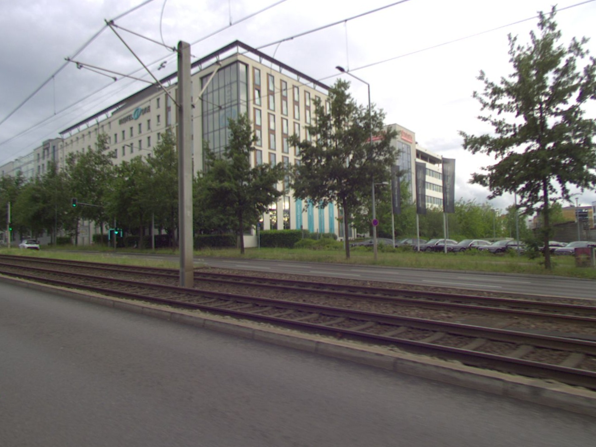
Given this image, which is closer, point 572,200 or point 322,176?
point 572,200

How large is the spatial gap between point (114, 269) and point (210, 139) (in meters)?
43.1

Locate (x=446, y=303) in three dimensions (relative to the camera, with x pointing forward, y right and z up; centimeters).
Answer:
(1037, 345, -180)

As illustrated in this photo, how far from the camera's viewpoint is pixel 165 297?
11868mm

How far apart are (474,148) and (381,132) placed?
29.7ft

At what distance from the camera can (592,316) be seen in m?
8.44

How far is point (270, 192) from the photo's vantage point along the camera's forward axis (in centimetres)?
3721

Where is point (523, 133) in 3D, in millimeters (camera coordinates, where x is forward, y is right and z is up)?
(20073, 10206, 3954)

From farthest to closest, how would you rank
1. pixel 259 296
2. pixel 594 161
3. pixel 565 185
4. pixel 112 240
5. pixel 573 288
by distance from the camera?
1. pixel 112 240
2. pixel 565 185
3. pixel 594 161
4. pixel 573 288
5. pixel 259 296

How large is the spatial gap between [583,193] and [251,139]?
2563cm

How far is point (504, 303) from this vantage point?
980 cm

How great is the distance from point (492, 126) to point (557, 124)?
3.19 m

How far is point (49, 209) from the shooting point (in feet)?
251

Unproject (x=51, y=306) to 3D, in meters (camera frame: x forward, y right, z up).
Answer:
(9.62, -5.07, -1.65)

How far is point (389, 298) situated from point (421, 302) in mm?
1146

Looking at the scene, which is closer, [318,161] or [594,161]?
[594,161]

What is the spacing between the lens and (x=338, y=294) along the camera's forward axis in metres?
11.1

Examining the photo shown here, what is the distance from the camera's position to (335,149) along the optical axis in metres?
31.4

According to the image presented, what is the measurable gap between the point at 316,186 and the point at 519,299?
1839cm

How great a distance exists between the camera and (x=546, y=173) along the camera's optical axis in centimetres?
1847

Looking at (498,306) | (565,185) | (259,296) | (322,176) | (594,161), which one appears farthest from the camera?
(322,176)

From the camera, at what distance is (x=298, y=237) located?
179 ft

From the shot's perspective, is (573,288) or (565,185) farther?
(565,185)
